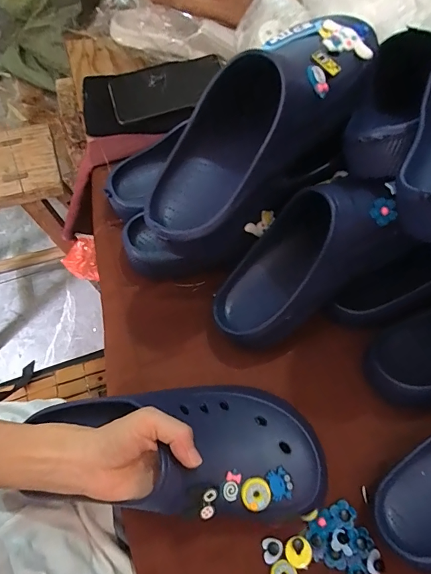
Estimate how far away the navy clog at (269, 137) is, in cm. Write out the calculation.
Endpoints: (147, 216), (374, 30)
Real span: about 25.4 cm
Apparent span = sqrt((374 - 147)^2 + (216 - 30)^2) = 293 px
Focal length: about 390 px
Depth = focal length * real span / apparent span = 390 * 25.4 / 293 = 33.8 cm
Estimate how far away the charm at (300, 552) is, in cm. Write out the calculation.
Endpoints: (298, 535), (298, 569)
Real span: about 3.1 cm
Apparent span = 569 - 535 = 34 px
Depth = focal length * real span / apparent span = 390 * 3.1 / 34 = 35.6 cm
